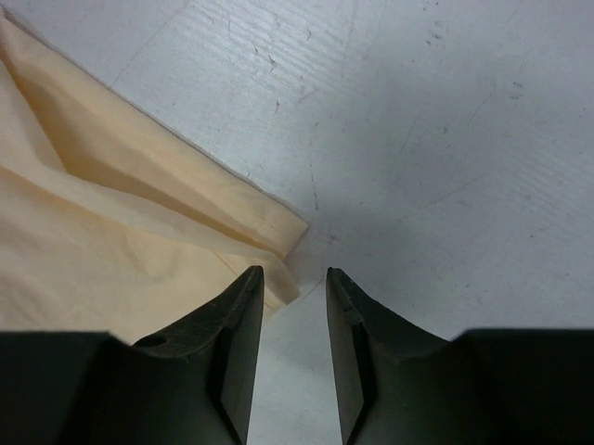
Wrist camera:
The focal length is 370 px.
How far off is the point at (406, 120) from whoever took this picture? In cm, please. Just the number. 14.8
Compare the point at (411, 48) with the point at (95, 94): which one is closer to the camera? point at (411, 48)
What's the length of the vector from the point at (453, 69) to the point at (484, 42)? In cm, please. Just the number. 1.4
